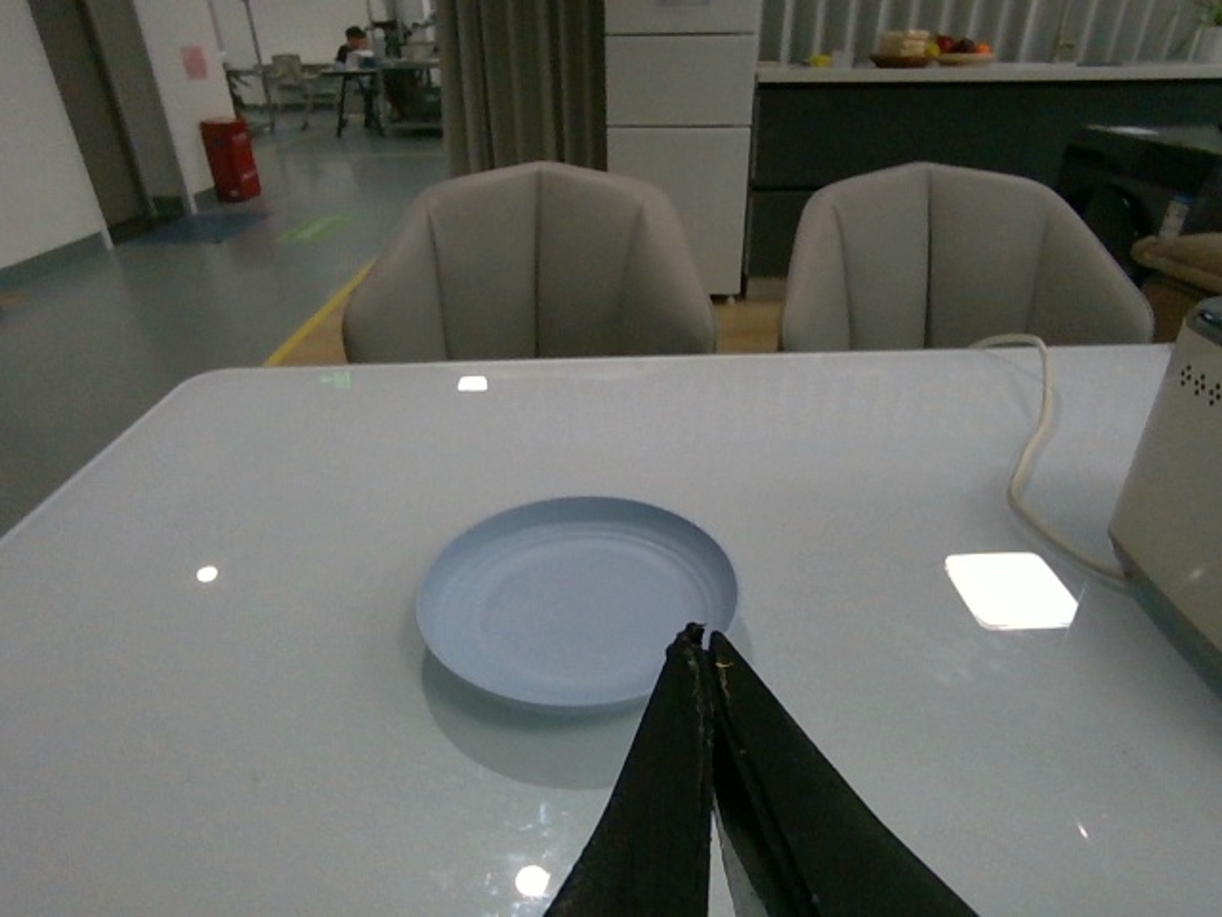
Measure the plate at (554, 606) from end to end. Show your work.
Actual span ≈ 19.3 cm
Opposite edges: (417, 603), (736, 603)
Span in pixels = 736 - 417 = 319 px
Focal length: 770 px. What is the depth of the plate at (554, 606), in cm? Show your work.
Distance from the camera = focal length * actual span / span in pixels = 770 * 19.3 / 319 = 46.6 cm
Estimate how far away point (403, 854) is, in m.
0.35
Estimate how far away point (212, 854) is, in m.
0.35
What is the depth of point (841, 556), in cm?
53.1
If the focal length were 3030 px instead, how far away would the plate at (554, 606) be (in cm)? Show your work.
Distance from the camera = focal length * actual span / span in pixels = 3030 * 19.3 / 319 = 183.3 cm
